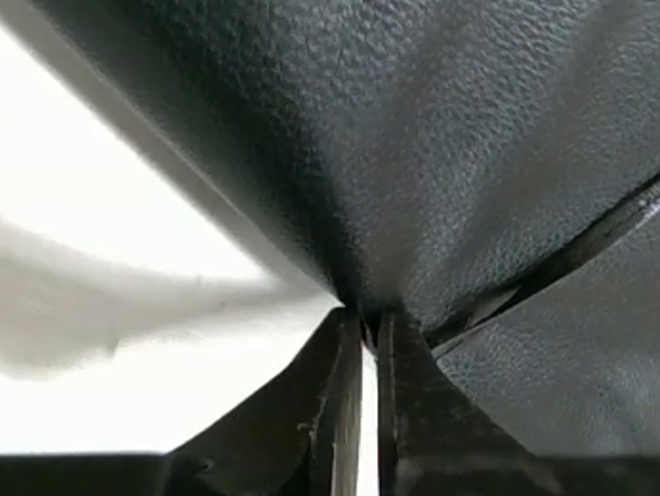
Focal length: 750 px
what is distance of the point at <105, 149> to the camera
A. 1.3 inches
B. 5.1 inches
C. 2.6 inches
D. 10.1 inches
B. 5.1 inches

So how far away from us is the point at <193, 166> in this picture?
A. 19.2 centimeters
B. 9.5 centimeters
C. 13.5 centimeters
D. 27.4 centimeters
C. 13.5 centimeters

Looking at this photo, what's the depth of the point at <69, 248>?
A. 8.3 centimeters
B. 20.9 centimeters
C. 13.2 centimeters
C. 13.2 centimeters

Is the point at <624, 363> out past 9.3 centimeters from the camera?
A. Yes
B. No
A. Yes

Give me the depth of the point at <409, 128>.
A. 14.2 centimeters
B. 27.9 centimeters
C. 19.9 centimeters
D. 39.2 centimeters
A. 14.2 centimeters

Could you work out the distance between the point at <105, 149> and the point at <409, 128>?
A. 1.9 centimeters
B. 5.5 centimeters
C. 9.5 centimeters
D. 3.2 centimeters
B. 5.5 centimeters

